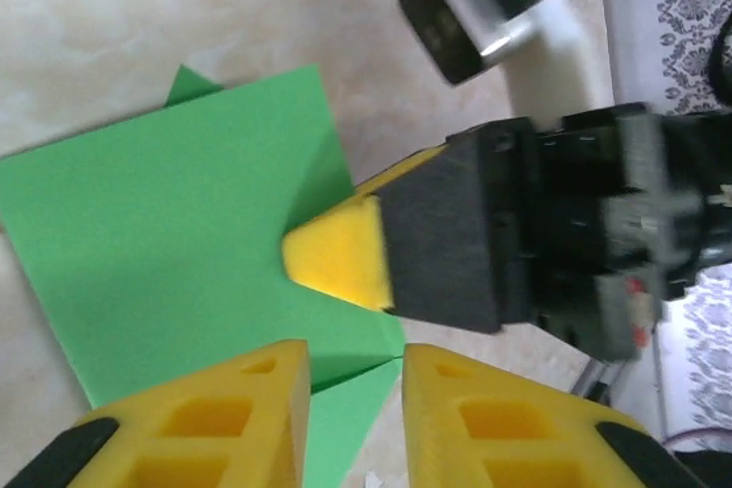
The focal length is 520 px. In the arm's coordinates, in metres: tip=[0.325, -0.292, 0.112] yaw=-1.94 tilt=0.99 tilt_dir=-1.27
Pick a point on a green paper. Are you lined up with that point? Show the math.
Green paper: pixel (145, 223)
Going straight down, the gripper lands at: (128, 313)
Offset right in the picture ~ 0.002 m
Offset up in the picture ~ 0.025 m
Picture right, in the arm's axes = (cos(yaw), sin(yaw)) = (cos(-1.94), sin(-1.94)) = (-0.361, -0.933)
Picture up, in the arm's axes = (-sin(yaw), cos(yaw)) = (0.933, -0.361)
Move = offset right * picture right + offset up * picture up = 0.002 * (-0.361, -0.933) + 0.025 * (0.933, -0.361) = (0.023, -0.011) m
Goal = tip + move = (0.325, -0.292) + (0.023, -0.011) = (0.348, -0.303) m
Distance to move = sqrt(0.023**2 + (-0.011)**2) = 0.025 m
Lined up (within 0.02 m)? 0.025 >= 0.02, so no
